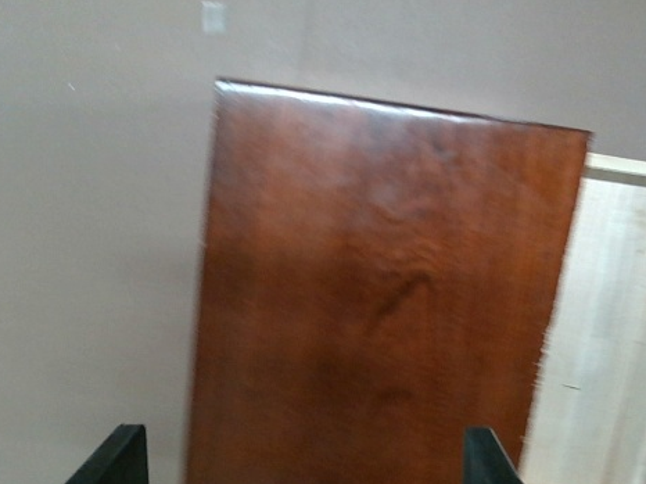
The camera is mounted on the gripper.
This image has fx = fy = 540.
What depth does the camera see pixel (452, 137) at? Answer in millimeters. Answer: 360 mm from the camera.
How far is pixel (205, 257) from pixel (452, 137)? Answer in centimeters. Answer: Approximately 18.8 cm.
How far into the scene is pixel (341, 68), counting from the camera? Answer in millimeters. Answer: Looks like 555 mm.
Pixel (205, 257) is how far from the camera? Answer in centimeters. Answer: Approximately 37.8 cm.
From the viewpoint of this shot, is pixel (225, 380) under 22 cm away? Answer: no
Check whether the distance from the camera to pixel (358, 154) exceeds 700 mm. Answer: no
